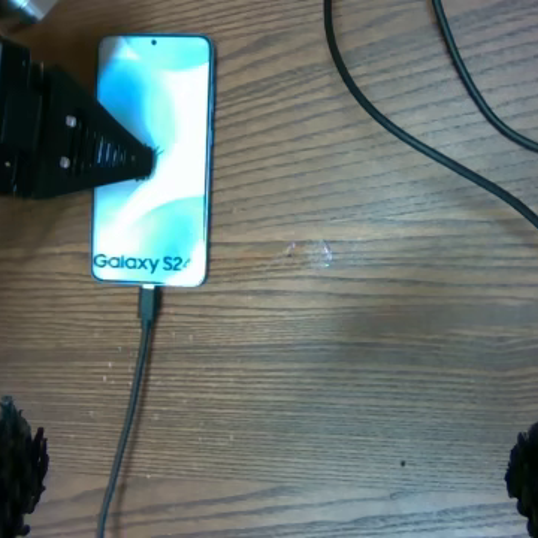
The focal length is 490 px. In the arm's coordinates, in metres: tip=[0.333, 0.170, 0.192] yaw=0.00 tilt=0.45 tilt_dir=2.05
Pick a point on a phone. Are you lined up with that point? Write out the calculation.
Phone: pixel (156, 67)
Spot straight below the gripper: (364, 314)
Error right in the image ~ -0.133 m
Error up in the image ~ 0.154 m
Image right, in the arm's axes = (cos(yaw), sin(yaw)) = (cos(0.00), sin(0.00)) = (1.000, 0.000)
Image up, in the arm's axes = (-sin(yaw), cos(yaw)) = (0.000, 1.000)
Move = error right * image right + error up * image up = -0.133 * (1.000, 0.000) + 0.154 * (0.000, 1.000) = (-0.133, 0.154) m
Goal = tip + move = (0.333, 0.170) + (-0.133, 0.154) = (0.200, 0.324) m
Distance to move = sqrt((-0.133)**2 + 0.154**2) = 0.203 m
Lined up (within 0.02 m)? 0.203 >= 0.02, so no
